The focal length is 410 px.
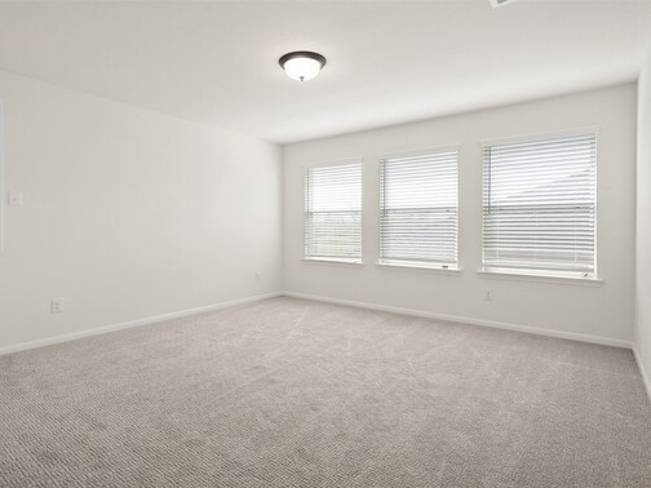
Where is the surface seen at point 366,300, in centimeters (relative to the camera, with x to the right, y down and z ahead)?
(55, 79, 580)

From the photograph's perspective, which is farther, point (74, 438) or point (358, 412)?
point (358, 412)

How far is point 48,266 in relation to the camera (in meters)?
3.75

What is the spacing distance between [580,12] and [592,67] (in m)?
1.12

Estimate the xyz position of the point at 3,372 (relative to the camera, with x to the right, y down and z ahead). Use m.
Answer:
(-2.55, 1.02, 3.01)

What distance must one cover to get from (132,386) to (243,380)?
80 cm

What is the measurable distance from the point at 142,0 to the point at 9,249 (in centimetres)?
256

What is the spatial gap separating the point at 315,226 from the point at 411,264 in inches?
65.4

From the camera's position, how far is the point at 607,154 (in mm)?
4211

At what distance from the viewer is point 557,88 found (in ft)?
13.8

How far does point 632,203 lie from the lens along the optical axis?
4118mm

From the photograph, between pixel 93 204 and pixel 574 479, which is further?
pixel 93 204

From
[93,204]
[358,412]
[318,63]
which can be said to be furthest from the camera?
[93,204]

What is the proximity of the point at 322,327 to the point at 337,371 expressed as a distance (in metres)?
1.39

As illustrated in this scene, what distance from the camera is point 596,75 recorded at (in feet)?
12.8

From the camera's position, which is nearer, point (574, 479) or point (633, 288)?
point (574, 479)

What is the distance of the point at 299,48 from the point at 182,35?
0.86 m

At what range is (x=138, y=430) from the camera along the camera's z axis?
7.30ft

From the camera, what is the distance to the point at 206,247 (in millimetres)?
5397

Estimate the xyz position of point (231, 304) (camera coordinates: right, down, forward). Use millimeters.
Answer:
(-1351, 861, 5739)

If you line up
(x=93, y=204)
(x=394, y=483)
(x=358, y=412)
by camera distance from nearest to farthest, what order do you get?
(x=394, y=483)
(x=358, y=412)
(x=93, y=204)

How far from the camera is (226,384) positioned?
9.65 ft

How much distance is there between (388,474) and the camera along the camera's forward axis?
1.94 m
